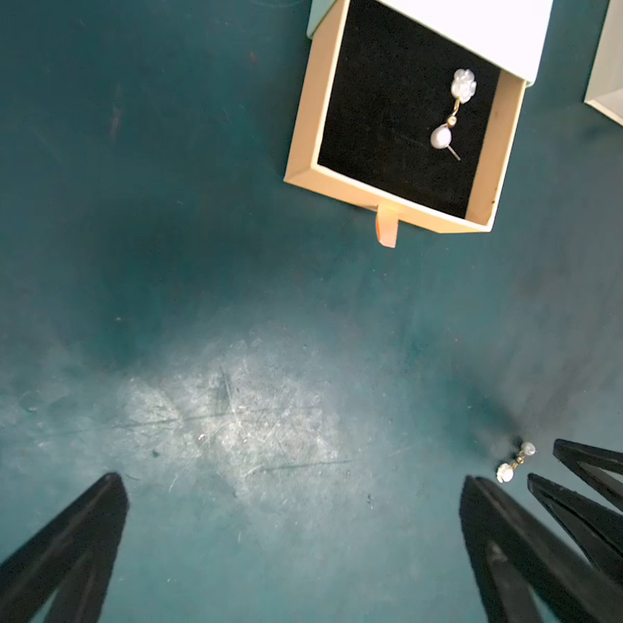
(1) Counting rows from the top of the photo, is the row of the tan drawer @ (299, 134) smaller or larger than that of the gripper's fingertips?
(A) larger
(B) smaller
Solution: (B) smaller
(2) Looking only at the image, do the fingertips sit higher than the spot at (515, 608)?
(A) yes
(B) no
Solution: (A) yes
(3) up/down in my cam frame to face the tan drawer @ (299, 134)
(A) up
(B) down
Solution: (A) up
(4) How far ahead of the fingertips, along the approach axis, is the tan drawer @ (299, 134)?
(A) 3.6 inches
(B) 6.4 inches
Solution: (A) 3.6 inches
